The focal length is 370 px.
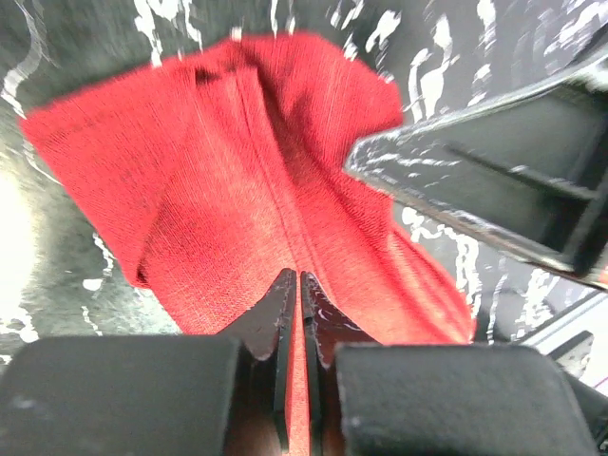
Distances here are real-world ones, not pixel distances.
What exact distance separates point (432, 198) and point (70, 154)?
135 millimetres

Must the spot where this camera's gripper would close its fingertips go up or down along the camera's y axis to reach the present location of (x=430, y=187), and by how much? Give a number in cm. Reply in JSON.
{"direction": "up", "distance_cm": 3.5}

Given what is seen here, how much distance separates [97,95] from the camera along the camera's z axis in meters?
0.137

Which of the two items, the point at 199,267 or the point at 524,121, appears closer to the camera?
the point at 524,121

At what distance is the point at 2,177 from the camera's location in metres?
0.135

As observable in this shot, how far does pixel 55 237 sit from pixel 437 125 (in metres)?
0.155

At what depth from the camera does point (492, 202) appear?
12.7 centimetres

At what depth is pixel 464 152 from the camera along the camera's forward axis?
12.9cm

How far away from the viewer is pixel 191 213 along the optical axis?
0.523 ft

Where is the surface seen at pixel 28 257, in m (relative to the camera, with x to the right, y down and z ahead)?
(-0.111, 0.011, 0.147)

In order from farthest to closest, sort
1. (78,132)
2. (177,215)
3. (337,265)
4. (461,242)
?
(461,242)
(337,265)
(177,215)
(78,132)

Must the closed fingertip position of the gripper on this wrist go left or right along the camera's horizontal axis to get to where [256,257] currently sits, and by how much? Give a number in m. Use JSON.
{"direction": "left", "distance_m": 0.021}

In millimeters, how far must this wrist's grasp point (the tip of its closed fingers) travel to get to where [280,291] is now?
33

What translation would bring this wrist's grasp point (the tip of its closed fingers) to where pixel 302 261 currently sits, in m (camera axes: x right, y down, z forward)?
(0.000, -0.004, 0.041)

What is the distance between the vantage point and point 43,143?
5.32 inches

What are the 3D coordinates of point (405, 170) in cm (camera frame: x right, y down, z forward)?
(3.6, -2.2, 13.2)

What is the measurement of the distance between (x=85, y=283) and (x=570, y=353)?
0.574 feet

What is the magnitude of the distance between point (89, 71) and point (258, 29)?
2.82 inches

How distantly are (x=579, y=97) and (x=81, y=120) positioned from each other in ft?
0.577

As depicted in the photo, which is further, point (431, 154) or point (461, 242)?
point (461, 242)

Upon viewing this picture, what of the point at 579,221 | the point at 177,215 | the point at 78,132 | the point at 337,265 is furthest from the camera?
the point at 337,265

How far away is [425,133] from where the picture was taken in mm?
131

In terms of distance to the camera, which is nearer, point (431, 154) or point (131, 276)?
point (431, 154)

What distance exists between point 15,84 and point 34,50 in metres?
0.013

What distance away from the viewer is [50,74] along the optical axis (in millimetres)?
133

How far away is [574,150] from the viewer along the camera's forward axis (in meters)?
0.123

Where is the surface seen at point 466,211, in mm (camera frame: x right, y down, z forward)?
(56, -7, 128)
